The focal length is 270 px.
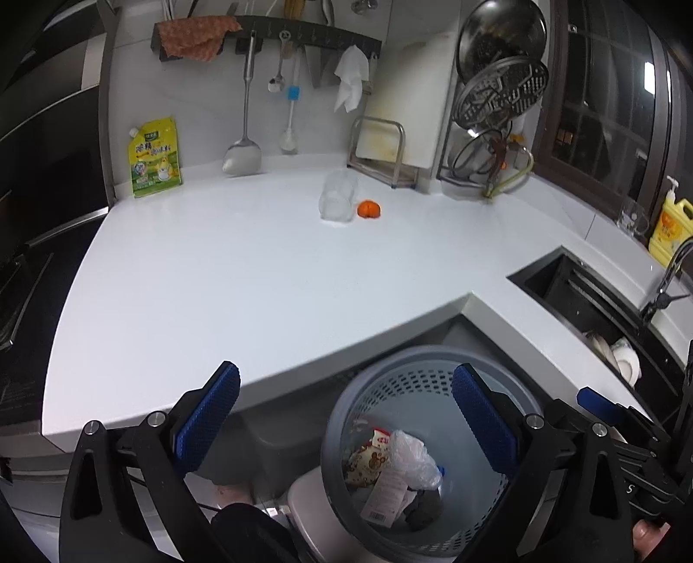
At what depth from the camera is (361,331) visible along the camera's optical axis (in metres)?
0.233

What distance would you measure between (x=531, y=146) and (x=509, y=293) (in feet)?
2.461

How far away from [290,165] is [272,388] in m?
0.640

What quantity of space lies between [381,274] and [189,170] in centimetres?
55.0

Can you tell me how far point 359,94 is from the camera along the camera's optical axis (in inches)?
21.72

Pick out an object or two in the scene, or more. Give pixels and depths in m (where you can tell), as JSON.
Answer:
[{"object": "crinkled clear bag", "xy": [412, 459]}, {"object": "bin", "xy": [416, 386], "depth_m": 0.351}]

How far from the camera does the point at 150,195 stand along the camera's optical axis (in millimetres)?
457

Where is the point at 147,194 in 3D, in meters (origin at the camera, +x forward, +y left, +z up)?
(0.459, 0.463, 0.221)

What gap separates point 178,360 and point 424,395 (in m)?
0.324

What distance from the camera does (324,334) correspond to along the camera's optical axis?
0.225m

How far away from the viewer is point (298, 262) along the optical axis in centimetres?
30.7

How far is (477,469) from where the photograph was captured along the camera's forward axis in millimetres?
316

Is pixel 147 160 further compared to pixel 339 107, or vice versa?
pixel 339 107

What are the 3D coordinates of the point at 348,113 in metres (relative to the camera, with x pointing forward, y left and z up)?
(0.651, -0.004, 0.513)

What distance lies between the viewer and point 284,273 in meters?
0.286

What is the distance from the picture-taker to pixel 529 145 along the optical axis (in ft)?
2.170

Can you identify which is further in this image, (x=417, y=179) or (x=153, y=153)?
(x=417, y=179)

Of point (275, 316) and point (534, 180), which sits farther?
point (534, 180)
